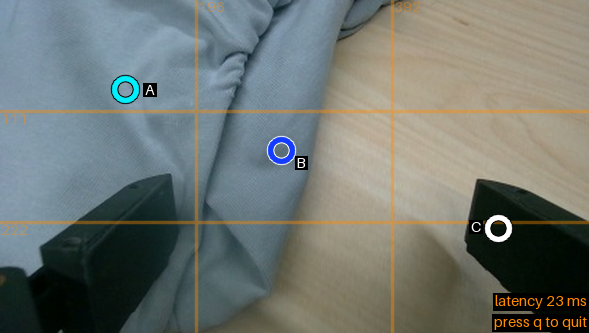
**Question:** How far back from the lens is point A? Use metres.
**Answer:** 0.106 m

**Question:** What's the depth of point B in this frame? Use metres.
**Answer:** 0.095 m

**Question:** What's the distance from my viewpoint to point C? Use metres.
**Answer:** 0.075 m

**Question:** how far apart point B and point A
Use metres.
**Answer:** 0.061 m

